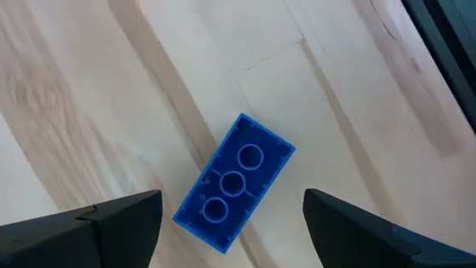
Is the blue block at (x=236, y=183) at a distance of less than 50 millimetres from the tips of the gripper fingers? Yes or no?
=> Yes.
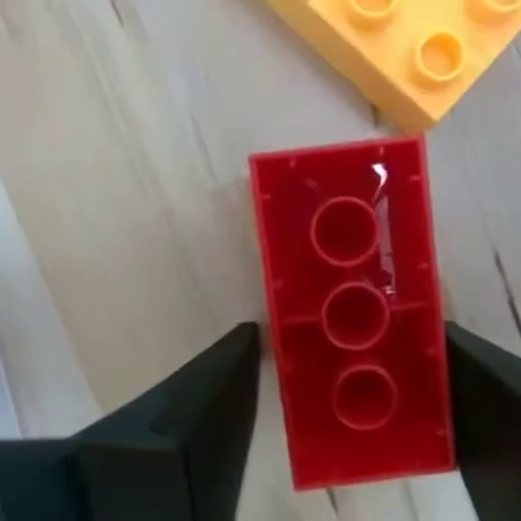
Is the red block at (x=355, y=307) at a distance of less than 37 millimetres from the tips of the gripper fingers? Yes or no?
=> Yes.
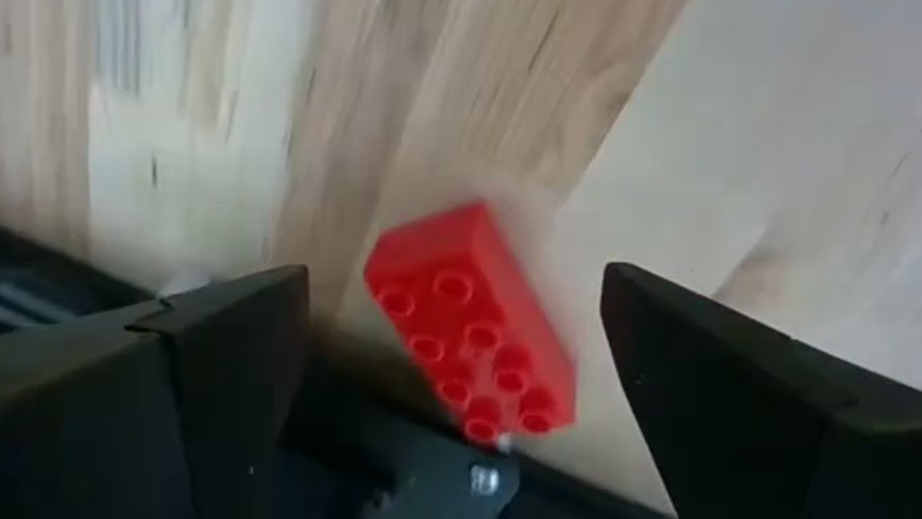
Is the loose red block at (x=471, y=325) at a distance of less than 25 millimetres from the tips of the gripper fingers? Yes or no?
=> No.
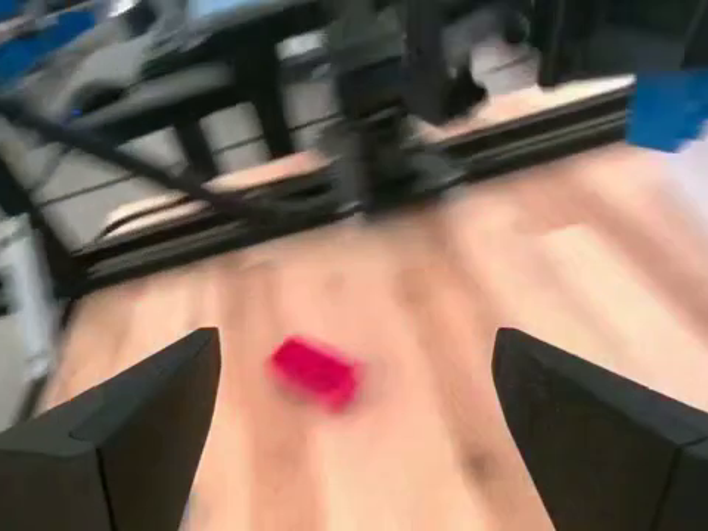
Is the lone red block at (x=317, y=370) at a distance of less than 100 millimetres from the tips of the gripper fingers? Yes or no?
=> No.
